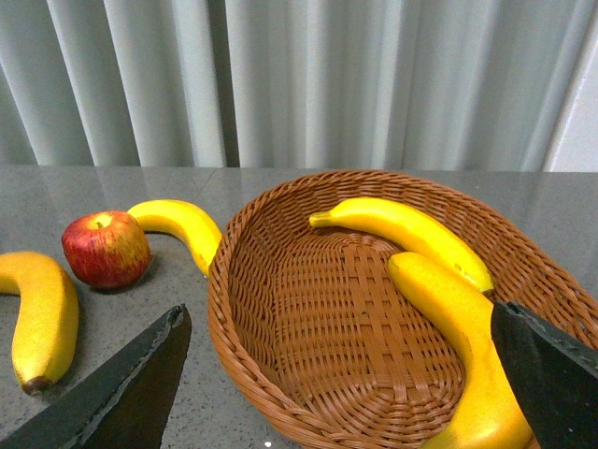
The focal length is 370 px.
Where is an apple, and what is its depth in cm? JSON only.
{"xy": [105, 243], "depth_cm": 33.0}
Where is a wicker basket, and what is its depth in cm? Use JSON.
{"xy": [319, 339], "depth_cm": 28.9}
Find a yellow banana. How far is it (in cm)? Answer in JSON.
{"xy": [44, 339], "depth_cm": 26.0}
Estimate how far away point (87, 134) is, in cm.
62.4
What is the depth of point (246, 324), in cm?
26.7
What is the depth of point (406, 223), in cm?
37.8
